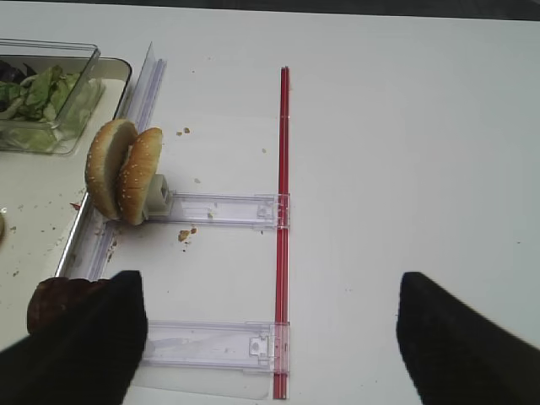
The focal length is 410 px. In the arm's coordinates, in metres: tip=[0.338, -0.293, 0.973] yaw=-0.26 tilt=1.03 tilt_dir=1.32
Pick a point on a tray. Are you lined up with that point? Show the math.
Tray: pixel (74, 234)
Going straight down, the gripper lands: below the image
Gap right in the image: about -0.176 m
Gap up in the image: about 0.148 m
Image right, in the arm's axes = (cos(yaw), sin(yaw)) = (cos(-0.26), sin(-0.26)) = (0.966, -0.257)
Image up, in the arm's axes = (-sin(yaw), cos(yaw)) = (0.257, 0.966)
Move = gap right * image right + gap up * image up = -0.176 * (0.966, -0.257) + 0.148 * (0.257, 0.966) = (-0.132, 0.188) m
New position = tip + move = (0.338, -0.293) + (-0.132, 0.188) = (0.206, -0.105) m
Distance to move = sqrt((-0.132)^2 + 0.188^2) = 0.230 m
Lined up (within 0.02 m)? 0.230 >= 0.02, so no
